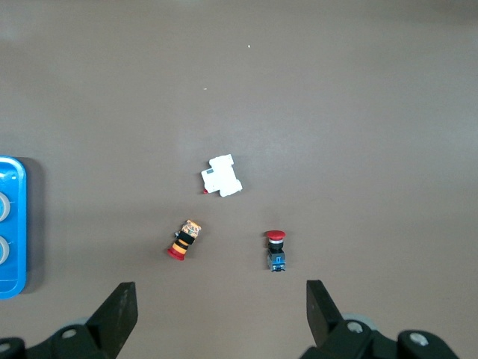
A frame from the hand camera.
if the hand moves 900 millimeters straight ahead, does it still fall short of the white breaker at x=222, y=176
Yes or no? no
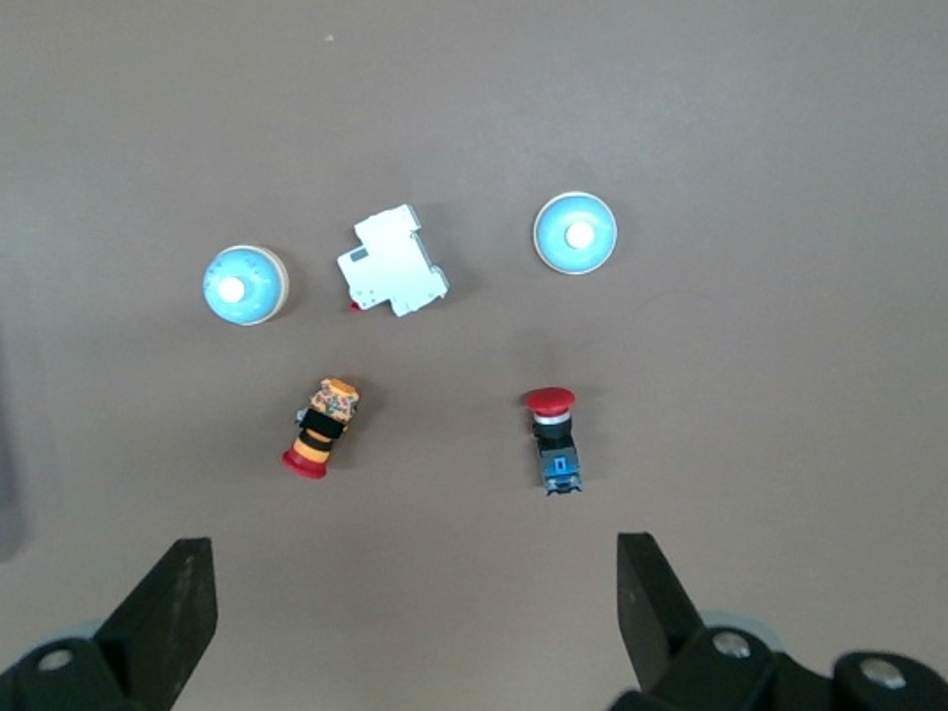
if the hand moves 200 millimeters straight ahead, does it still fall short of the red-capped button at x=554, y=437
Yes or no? yes
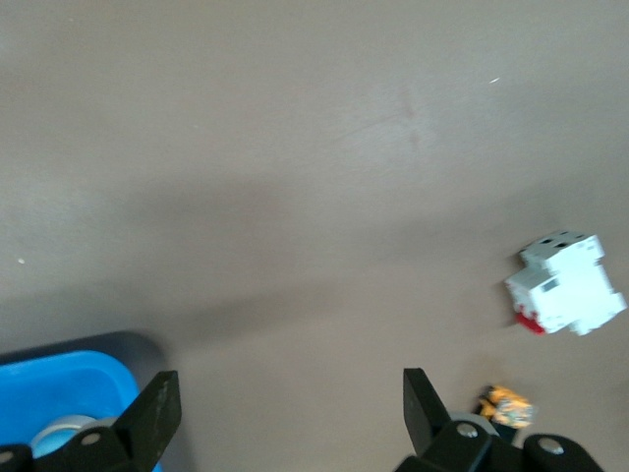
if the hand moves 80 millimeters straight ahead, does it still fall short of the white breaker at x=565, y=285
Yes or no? yes
